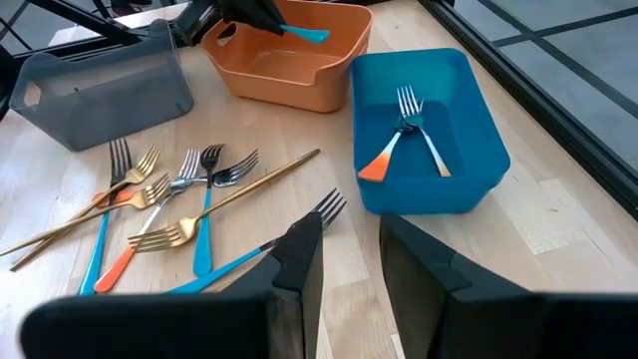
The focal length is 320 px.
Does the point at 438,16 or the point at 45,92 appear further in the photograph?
the point at 438,16

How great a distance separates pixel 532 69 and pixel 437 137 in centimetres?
172.1

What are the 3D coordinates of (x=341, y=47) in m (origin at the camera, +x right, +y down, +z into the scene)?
(0.035, -0.195, 0.478)

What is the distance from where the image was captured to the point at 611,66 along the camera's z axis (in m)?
1.63

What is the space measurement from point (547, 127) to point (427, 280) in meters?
0.38

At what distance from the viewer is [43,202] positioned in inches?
15.01

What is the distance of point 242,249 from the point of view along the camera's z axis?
0.31 metres

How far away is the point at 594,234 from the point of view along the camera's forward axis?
283 millimetres

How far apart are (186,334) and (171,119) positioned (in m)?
0.47

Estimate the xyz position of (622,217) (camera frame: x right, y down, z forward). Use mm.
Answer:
(273, 34, 289)

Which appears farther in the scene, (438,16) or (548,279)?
(438,16)

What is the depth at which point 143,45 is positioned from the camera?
0.49 m

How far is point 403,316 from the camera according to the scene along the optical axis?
0.08 metres

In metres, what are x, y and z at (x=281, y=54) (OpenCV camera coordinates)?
(-0.057, -0.199, 0.515)

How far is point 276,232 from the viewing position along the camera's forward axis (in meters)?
0.32

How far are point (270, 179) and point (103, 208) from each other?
0.19 meters

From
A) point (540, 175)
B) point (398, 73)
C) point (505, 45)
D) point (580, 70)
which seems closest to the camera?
point (540, 175)

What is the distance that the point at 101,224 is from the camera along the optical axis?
349 mm

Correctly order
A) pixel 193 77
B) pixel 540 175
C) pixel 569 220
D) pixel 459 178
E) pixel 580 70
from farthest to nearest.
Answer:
1. pixel 580 70
2. pixel 193 77
3. pixel 540 175
4. pixel 569 220
5. pixel 459 178

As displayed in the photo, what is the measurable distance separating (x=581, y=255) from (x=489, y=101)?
206 mm

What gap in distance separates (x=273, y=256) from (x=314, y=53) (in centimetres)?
48.0

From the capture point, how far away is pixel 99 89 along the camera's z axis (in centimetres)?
38.3

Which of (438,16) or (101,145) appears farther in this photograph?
(438,16)
